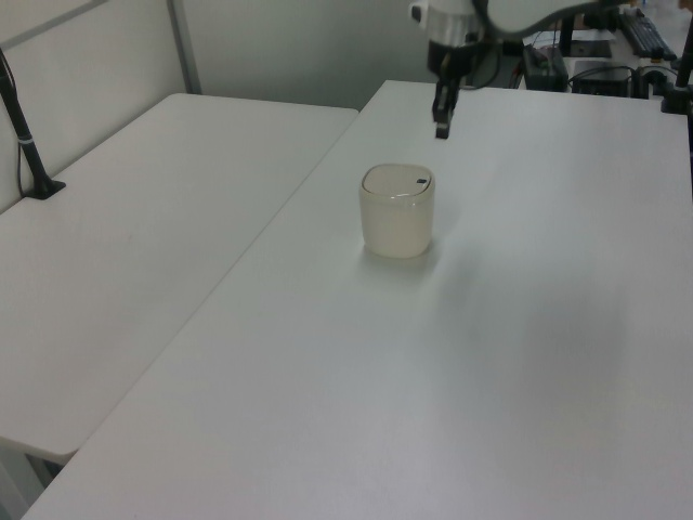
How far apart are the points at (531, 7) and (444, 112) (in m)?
0.241
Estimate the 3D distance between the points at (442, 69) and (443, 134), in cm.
13.2
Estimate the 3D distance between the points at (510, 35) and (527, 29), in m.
0.022
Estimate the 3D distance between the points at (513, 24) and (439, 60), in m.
0.183
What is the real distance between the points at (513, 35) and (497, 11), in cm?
4.0
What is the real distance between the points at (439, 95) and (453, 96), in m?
0.030
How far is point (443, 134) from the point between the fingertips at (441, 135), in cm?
1.9
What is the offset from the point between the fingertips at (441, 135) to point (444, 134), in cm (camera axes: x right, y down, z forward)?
0.3, 0.2, -1.9
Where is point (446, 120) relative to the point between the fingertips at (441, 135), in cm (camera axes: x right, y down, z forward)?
-0.1, -1.2, -6.8
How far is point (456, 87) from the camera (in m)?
1.049
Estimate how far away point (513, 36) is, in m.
0.858
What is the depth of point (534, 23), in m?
0.838
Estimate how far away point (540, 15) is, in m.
0.830
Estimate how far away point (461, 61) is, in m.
1.001
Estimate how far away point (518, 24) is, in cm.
83.9
